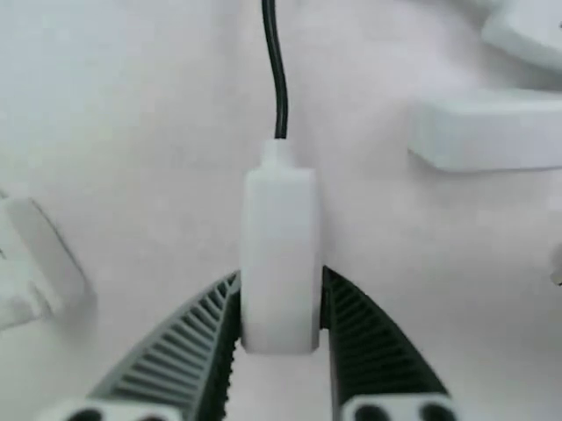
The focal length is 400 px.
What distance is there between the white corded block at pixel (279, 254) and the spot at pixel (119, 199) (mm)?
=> 94 mm
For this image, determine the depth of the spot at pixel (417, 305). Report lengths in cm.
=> 17.3 cm
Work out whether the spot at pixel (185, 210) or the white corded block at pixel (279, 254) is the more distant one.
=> The spot at pixel (185, 210)
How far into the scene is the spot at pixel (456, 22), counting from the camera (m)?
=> 0.133 m
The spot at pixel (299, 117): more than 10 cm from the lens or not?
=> Yes
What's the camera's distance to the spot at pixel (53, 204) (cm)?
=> 17.3 cm
